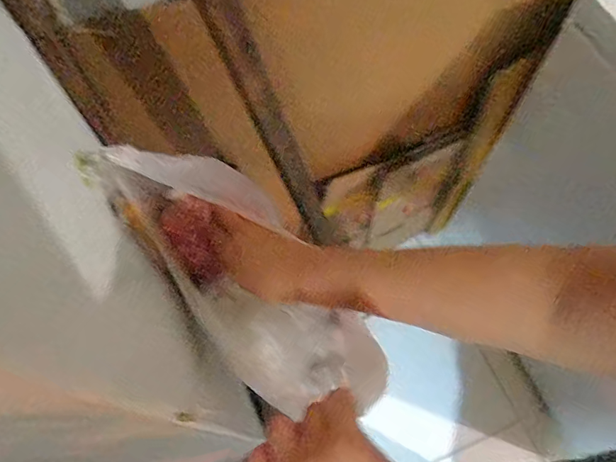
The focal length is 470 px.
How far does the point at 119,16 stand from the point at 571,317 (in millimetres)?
559

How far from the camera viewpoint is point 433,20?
2.666 feet

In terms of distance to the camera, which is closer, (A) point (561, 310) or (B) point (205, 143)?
(A) point (561, 310)

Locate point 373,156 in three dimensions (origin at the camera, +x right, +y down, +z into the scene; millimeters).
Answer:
(151, -172, 1089)

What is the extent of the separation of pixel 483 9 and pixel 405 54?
6.95 inches

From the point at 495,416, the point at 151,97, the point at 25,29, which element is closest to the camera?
the point at 25,29

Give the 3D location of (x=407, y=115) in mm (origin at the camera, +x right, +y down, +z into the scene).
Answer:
(211, -247, 999)

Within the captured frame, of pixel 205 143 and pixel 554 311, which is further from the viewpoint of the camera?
pixel 205 143

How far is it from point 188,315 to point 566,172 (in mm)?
871

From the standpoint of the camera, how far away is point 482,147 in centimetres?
100.6

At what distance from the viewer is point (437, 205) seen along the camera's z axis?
120.1 cm

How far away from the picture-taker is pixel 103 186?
1.217ft

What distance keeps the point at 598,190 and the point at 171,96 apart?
909 millimetres

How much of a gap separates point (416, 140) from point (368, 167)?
128mm

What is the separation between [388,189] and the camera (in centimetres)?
114.6

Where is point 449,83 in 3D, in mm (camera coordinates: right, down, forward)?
(274, -284, 907)

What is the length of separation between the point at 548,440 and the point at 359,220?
27.29 inches

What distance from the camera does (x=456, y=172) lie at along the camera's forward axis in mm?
1097

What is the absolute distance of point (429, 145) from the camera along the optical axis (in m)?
1.033

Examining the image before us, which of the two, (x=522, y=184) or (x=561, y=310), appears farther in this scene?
(x=522, y=184)

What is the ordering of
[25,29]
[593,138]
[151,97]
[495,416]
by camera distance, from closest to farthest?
1. [25,29]
2. [151,97]
3. [593,138]
4. [495,416]

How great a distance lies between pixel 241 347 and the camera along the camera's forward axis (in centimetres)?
50.7

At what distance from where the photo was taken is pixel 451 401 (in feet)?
3.921
